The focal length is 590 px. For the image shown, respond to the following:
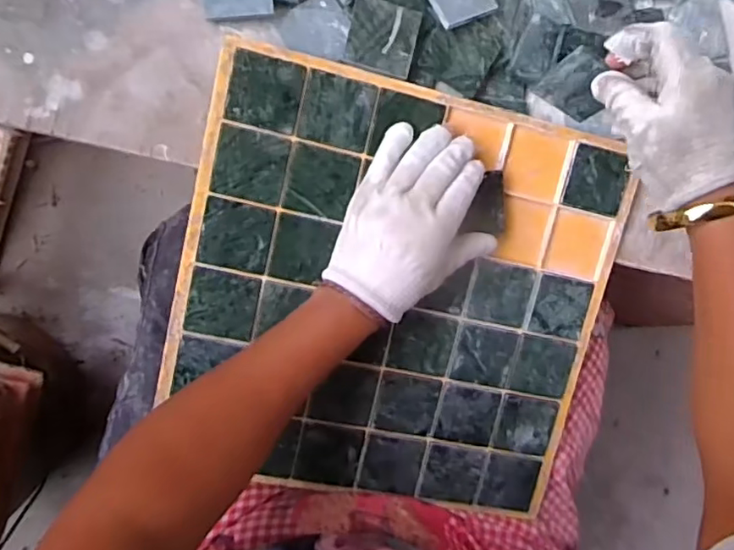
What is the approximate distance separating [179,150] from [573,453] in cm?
40.1

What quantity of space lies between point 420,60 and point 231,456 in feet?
0.984

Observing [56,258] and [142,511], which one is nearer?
[142,511]

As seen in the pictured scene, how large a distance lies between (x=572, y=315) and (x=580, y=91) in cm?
17.0

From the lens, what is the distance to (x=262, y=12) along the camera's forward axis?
410mm

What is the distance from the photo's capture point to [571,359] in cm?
46.7

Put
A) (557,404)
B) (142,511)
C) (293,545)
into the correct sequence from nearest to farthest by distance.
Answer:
(142,511) → (293,545) → (557,404)

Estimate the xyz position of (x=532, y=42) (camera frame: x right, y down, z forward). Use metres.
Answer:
(0.123, -0.172, 0.431)

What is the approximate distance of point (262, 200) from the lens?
0.429 meters

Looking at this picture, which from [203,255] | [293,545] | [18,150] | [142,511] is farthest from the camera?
[18,150]

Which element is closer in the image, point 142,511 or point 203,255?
point 142,511

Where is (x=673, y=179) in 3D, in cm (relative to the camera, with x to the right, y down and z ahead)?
(18.2, -5.7, 34.3)

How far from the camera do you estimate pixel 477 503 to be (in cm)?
48.1

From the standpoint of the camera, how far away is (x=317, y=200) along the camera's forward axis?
432 mm

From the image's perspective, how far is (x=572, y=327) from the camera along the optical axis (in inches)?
18.11

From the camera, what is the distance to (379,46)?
0.419m

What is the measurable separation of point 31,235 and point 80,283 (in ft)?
0.292

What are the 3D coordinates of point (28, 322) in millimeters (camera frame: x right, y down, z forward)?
(-457, 65, 813)

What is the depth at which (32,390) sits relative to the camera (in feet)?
1.668

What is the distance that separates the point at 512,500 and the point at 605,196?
10.14 inches

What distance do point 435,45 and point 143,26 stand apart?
206 mm

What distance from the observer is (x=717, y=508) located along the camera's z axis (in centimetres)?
35.7

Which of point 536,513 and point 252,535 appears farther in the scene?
point 536,513
